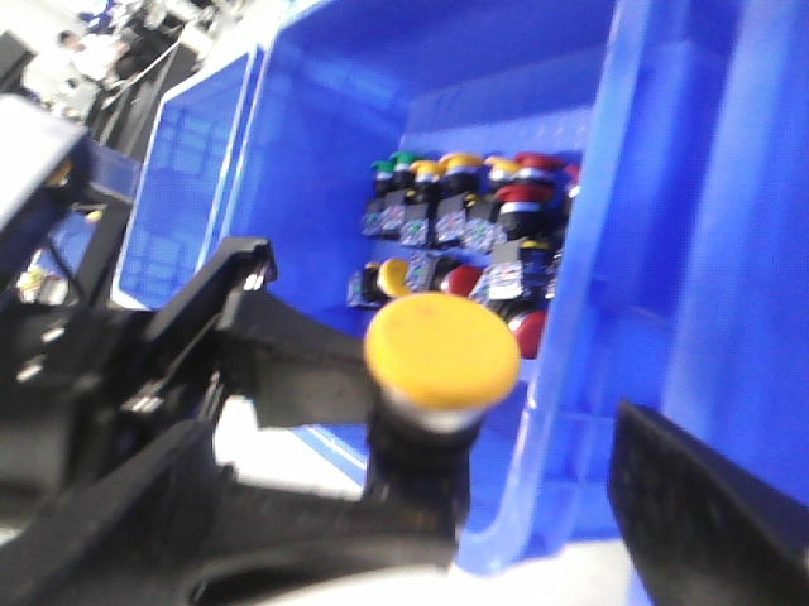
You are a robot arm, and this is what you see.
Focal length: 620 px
- 3.3 inches: is the yellow button at column 439, row 350 wider than that? Reply YES or NO.
- NO
- How much distance separates the camera from the blue bin at column 678, row 95? A rough figure will do.
- About 9 inches
